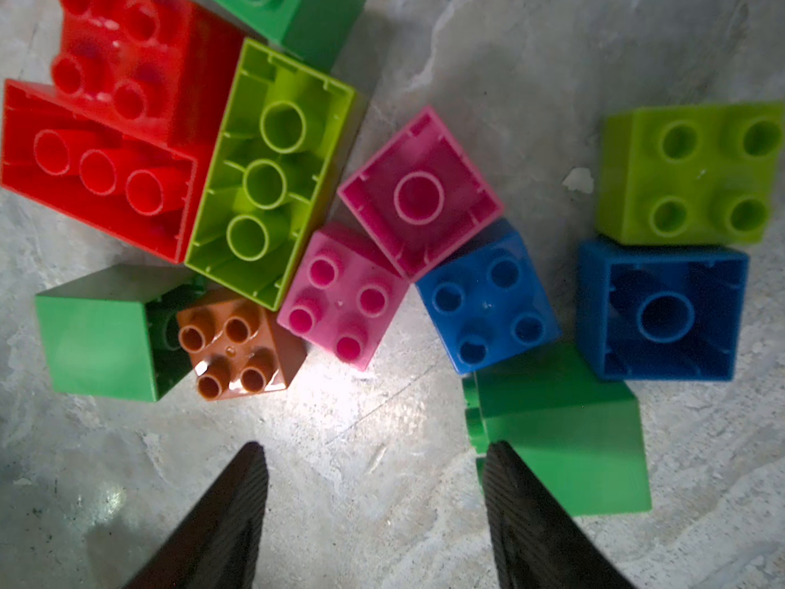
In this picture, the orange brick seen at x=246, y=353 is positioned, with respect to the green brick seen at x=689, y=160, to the left.
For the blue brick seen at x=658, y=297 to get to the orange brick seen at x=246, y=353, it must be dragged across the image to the left.
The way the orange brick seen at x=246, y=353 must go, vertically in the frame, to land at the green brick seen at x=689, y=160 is up.
